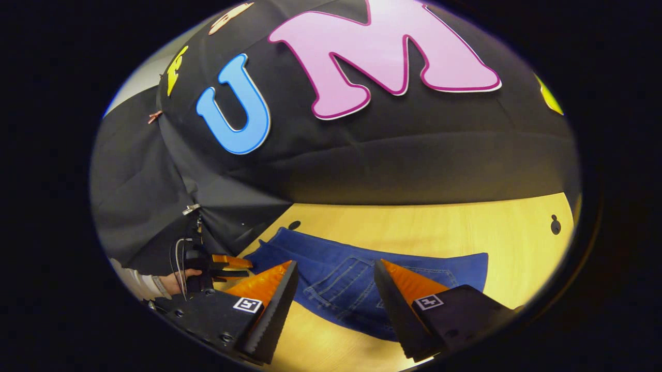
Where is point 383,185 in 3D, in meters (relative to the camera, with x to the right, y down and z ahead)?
(0.129, -0.012, 0.398)

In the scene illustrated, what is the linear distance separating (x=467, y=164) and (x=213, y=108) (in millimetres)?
705

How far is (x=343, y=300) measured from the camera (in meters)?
0.263

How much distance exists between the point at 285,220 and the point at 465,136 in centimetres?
68.1

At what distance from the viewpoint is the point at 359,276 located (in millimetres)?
304

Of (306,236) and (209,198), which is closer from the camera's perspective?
(306,236)

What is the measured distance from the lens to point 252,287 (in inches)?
3.47

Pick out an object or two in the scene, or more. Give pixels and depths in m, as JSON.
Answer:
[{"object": "jeans", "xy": [362, 271], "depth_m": 0.312}]

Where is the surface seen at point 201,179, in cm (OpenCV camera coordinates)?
(-70.7, -6.8, 69.4)

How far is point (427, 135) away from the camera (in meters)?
0.249

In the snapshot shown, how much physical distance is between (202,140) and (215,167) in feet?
0.614

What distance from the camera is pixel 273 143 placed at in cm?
40.7

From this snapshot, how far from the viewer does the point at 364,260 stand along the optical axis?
33.6 centimetres

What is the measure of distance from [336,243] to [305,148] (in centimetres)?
28.9

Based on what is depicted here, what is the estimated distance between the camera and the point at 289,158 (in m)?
0.429

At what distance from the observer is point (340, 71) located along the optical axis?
0.218 m

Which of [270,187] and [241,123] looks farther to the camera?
[270,187]

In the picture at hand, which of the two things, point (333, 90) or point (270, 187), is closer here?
point (333, 90)
